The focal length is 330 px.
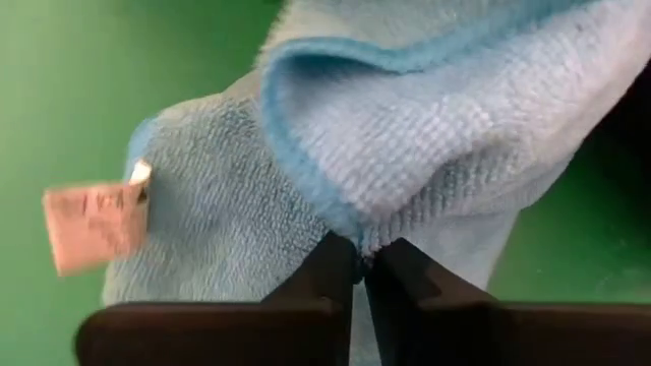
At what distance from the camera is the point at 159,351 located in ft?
0.117

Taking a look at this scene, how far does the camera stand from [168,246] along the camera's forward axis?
0.377 feet

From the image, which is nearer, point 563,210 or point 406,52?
point 406,52

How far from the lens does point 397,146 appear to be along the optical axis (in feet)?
0.283

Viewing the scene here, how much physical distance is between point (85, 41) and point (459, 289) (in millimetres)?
148

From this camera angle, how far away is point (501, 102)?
89 mm

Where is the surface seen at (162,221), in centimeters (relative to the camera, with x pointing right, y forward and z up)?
(-5.6, 11.3, -1.3)

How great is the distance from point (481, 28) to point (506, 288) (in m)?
0.108

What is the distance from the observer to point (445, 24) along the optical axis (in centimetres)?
9.6

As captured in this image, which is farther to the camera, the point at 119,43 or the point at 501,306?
the point at 119,43

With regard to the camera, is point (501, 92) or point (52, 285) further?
point (52, 285)

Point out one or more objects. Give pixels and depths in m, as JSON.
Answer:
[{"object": "blue towel", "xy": [407, 132], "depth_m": 0.087}]

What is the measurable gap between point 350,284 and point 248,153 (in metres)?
0.060

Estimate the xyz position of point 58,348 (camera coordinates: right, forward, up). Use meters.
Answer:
(-0.097, 0.119, -0.060)

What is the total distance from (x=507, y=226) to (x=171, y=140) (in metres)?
0.127

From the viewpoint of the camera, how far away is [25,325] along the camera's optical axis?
0.118 meters

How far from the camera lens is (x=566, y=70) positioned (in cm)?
9.2

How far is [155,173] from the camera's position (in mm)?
111
